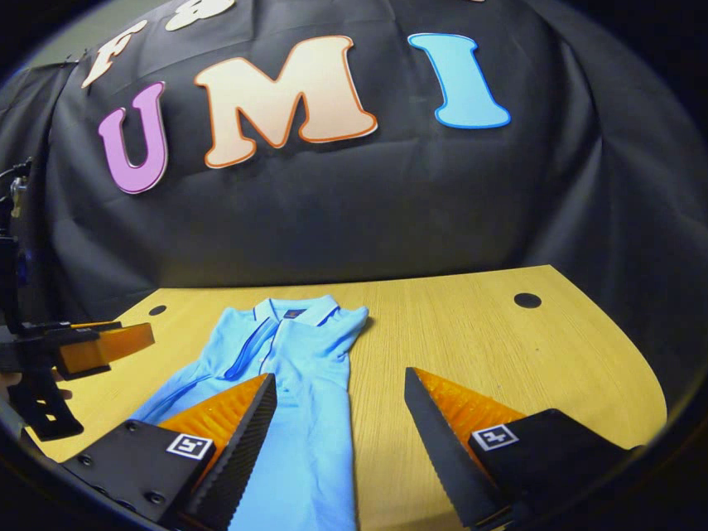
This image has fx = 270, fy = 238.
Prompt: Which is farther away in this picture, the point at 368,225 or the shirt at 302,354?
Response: The point at 368,225.

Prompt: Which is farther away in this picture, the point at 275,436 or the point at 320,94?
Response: The point at 320,94.

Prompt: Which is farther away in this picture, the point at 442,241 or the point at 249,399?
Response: The point at 442,241.

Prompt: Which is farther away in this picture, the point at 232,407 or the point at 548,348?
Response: The point at 548,348.

